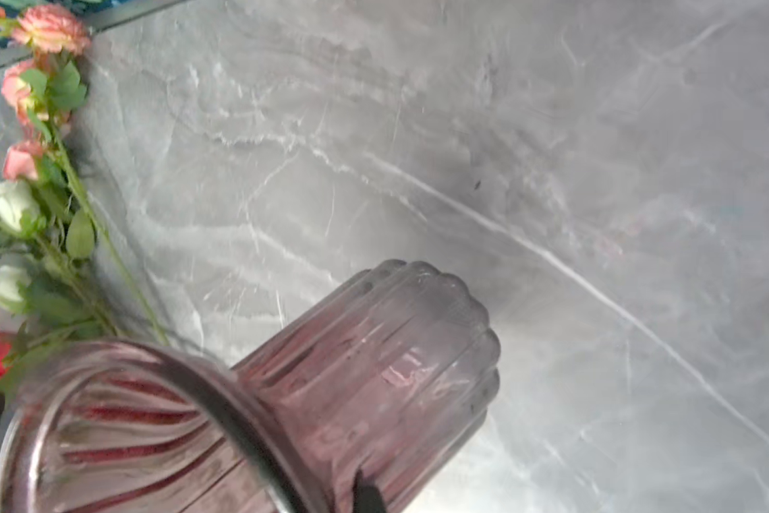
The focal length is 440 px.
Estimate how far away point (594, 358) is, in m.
0.292
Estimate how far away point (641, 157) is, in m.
0.285
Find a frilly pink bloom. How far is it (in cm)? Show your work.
Position in the image: (52, 31)
Edge pixels: (45, 52), (63, 7)
Span in the image = sqrt((63 - 45)^2 + (52 - 7)^2) = 48 px
Actual span: about 5.4 cm
Distance = focal length * actual span / span in the image = 440 * 5.4 / 48 = 49.5 cm
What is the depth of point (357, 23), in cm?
38.0
